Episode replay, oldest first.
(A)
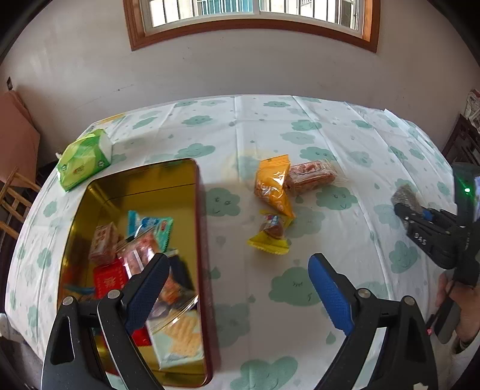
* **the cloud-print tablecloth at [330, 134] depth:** 33 centimeters
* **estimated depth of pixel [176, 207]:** 23 centimeters
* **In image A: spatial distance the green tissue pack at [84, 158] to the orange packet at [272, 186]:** 35 centimeters
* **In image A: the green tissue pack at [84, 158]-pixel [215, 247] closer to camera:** pixel [215, 247]
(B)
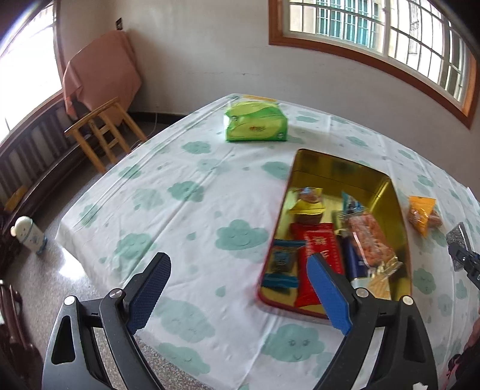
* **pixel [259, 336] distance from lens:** 15 centimeters
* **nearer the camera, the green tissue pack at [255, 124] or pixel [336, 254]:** pixel [336, 254]
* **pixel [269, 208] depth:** 26 centimeters
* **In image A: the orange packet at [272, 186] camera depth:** 21 centimeters
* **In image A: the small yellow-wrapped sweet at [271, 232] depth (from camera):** 18 centimeters
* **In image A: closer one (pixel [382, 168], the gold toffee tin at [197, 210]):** the gold toffee tin at [197, 210]
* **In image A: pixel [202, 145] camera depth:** 31 centimeters
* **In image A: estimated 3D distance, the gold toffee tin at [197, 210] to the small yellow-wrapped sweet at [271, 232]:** 8 centimeters
